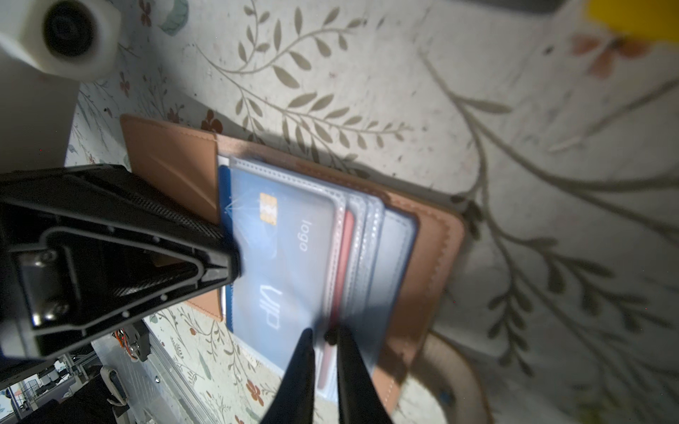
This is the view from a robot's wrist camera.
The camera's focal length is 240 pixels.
Q1. Could you figure out which of the point at (381, 347) and the point at (225, 220) is farther away?
[a] the point at (225, 220) [b] the point at (381, 347)
A1. a

Q2. Looking at this photo, what's the depth of the point at (217, 217)?
[a] 112mm [b] 26mm [c] 54mm [d] 234mm
A2. a

Q3. the point at (114, 119) or the point at (294, 156) nearer to camera
[a] the point at (294, 156) [b] the point at (114, 119)
A3. a

Q4. Estimate how far from the lens the point at (86, 307) is.
[a] 246mm [b] 93mm [c] 151mm
A4. b

